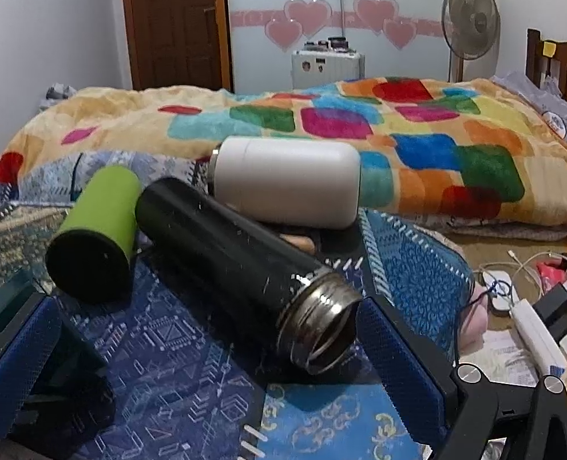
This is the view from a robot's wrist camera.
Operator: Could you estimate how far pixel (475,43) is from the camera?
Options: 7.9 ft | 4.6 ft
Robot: 4.6 ft
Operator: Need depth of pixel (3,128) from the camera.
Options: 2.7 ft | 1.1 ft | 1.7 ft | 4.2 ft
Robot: 4.2 ft
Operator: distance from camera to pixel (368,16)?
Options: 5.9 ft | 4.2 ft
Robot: 5.9 ft
